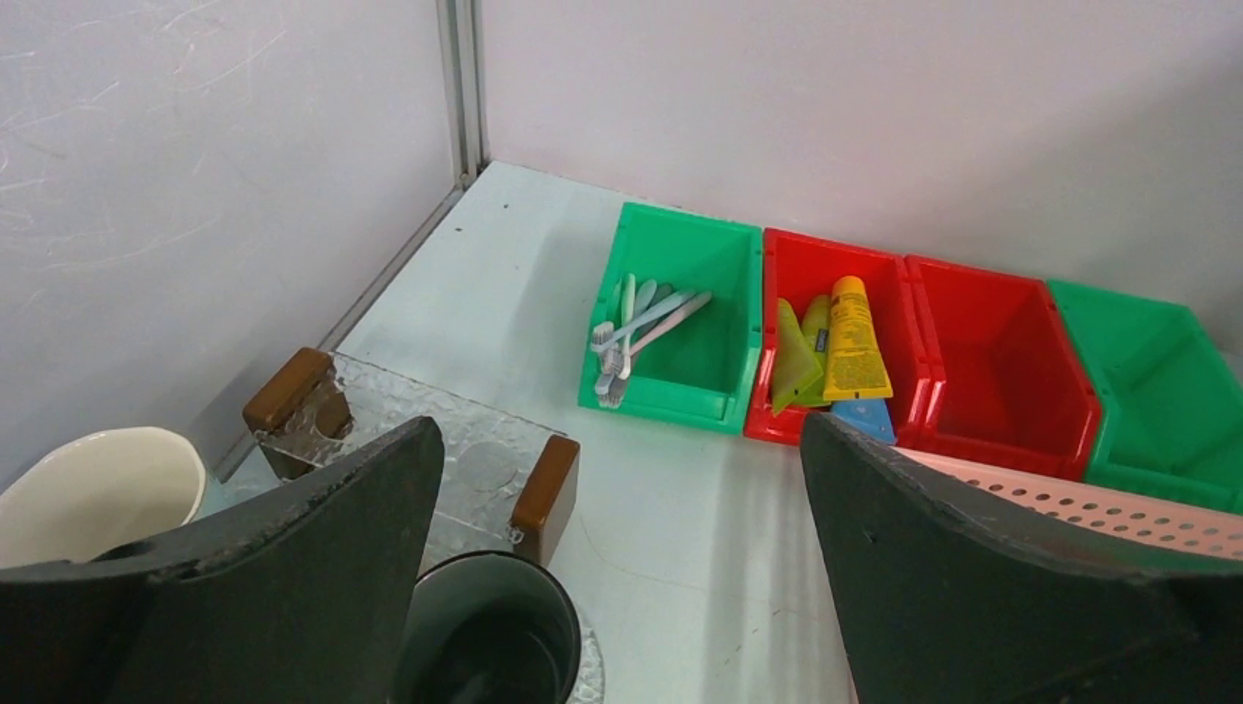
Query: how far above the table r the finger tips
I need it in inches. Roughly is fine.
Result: 11
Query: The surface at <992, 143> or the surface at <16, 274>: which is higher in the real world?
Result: surface at <16, 274>
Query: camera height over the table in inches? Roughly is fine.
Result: 15
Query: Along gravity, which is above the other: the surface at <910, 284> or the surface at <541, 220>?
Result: surface at <910, 284>
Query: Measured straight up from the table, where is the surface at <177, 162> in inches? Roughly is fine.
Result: 7
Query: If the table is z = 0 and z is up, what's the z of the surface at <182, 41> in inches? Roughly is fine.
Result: 9
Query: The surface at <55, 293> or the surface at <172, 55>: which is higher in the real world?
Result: surface at <172, 55>
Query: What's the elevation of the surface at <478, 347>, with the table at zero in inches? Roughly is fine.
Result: 0
